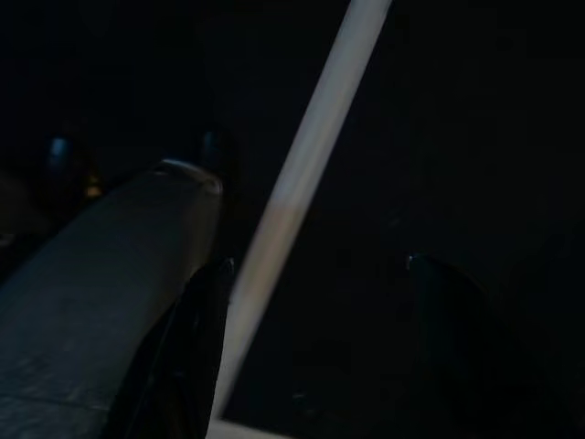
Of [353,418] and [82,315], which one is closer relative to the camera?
[82,315]

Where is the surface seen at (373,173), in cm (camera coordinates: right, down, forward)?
(13.0, -6.9, 60.7)

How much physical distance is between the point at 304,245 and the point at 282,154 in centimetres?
15.7

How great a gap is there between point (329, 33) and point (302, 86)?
8.5cm

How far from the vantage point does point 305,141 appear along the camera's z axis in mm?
592

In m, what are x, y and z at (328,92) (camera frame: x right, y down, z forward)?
(0.055, -0.188, 0.574)

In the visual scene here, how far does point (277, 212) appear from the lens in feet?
2.02

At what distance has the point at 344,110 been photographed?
0.58 metres

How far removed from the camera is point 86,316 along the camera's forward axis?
0.11m

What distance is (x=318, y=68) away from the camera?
565 mm

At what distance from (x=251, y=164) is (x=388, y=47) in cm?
27.1

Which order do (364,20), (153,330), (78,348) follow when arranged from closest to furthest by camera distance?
(153,330) → (78,348) → (364,20)

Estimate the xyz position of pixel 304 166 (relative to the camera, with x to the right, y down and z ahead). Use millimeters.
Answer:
(19, -78, 601)

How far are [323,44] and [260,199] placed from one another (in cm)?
25.6

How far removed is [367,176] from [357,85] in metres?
0.14

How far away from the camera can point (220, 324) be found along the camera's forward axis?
92 millimetres

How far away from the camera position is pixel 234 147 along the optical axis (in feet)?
1.94

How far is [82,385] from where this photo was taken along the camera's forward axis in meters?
0.10

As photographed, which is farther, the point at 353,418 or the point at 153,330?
the point at 353,418

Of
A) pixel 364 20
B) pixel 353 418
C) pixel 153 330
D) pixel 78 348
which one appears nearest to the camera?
pixel 153 330

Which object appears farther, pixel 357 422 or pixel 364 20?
pixel 357 422

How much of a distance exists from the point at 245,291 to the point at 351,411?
384mm

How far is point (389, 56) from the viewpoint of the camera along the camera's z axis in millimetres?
561
